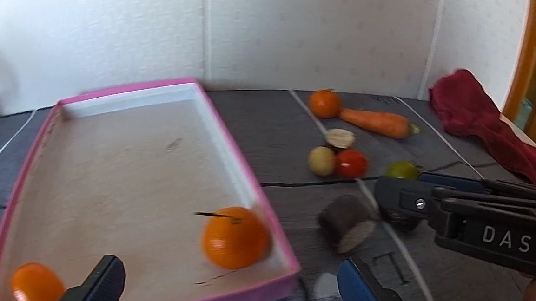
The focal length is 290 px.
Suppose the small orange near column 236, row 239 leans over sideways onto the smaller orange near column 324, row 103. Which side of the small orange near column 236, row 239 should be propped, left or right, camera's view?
right
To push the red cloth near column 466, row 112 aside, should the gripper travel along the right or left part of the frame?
right
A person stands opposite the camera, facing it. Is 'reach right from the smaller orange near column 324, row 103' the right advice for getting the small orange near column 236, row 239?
yes
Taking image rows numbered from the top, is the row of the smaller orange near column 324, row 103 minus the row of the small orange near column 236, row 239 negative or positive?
negative
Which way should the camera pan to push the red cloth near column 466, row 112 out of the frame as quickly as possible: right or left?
left
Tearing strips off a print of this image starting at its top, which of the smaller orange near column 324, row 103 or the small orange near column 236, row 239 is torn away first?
the smaller orange
